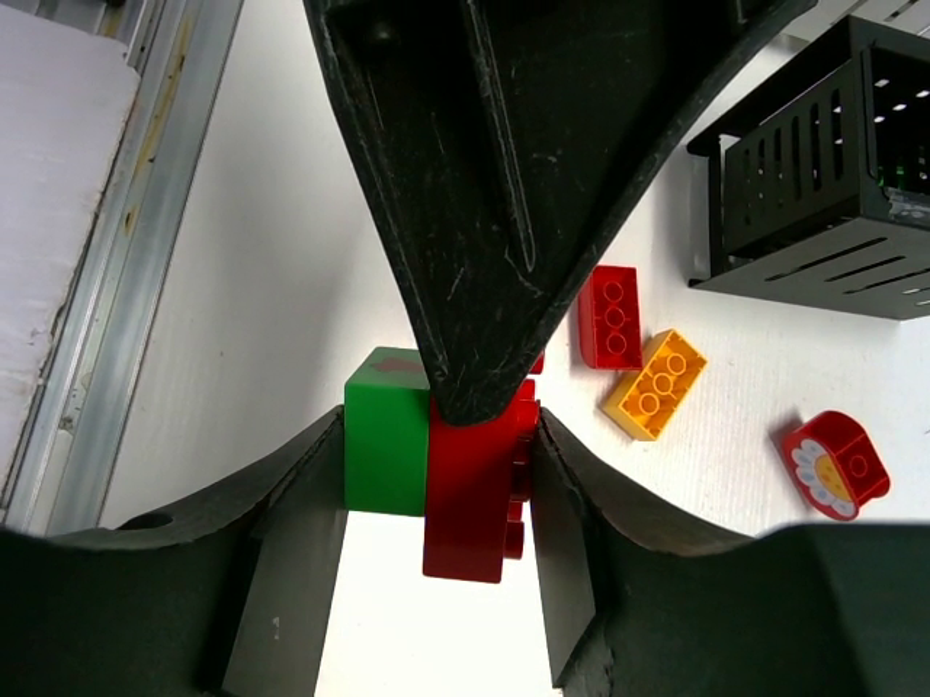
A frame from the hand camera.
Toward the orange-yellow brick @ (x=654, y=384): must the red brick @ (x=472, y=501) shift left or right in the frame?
right

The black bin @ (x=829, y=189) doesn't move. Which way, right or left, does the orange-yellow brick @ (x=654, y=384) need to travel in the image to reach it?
right

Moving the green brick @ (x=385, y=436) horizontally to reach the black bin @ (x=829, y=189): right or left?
right

